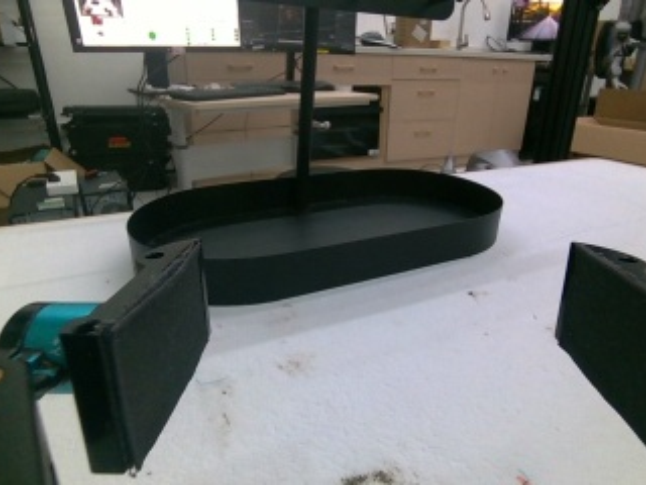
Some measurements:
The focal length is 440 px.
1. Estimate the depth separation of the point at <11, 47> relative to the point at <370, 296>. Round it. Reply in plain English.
From the viewpoint, the point at <11, 47> is farther than the point at <370, 296> by approximately 2.34 metres.
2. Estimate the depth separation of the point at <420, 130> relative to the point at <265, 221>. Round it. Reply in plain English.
From the viewpoint, the point at <420, 130> is farther than the point at <265, 221> by approximately 2.05 metres.
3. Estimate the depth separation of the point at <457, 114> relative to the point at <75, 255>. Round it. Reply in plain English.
From the viewpoint, the point at <457, 114> is farther than the point at <75, 255> by approximately 2.20 metres.
